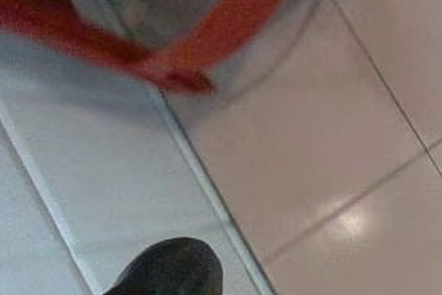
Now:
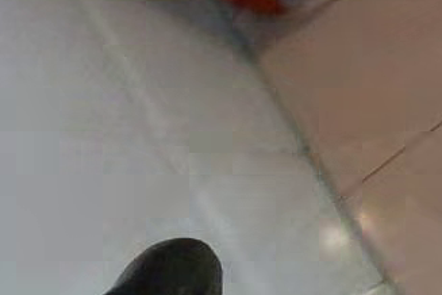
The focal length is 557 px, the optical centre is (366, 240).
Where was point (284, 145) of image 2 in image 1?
[208, 223]
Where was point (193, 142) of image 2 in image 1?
[105, 245]
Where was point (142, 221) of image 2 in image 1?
out of view
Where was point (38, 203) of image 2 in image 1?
out of view
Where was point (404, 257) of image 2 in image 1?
out of view
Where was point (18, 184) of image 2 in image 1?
out of view
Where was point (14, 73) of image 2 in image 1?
out of view
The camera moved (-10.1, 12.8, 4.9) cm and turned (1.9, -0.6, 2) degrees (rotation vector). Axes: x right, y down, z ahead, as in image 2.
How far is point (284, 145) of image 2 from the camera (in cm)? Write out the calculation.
Same point in image 1: (208, 223)
Lens distortion: small
Without the rotation = (208, 223) rotated by (-1.9, 0.6, -2) degrees = (214, 247)
Shift in y = 247 − 145 = 102 px
Pixels from centre = 247 − 240 = 7 px
Depth = (focal length × move down − pixels from centre × move ahead) / shift = (557 × 12.8 − 7 × 4.9) / 102 = (7129.6 − 34.3) / 102 = 7095.3 / 102 = 69.6 cm
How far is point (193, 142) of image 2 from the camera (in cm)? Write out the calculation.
Same point in image 1: (105, 245)
Lens distortion: small
Without the rotation = (105, 245) rotated by (-1.9, 0.6, -2) degrees = (112, 272)
Shift in y = 272 − 142 = 130 px
Pixels from centre = 272 − 240 = 32 px
Depth = (focal length × move down − pixels from centre × move ahead) / shift = (557 × 12.8 − 32 × 4.9) / 130 = (7129.6 − 156.8) / 130 = 6972.8 / 130 = 53.6 cm
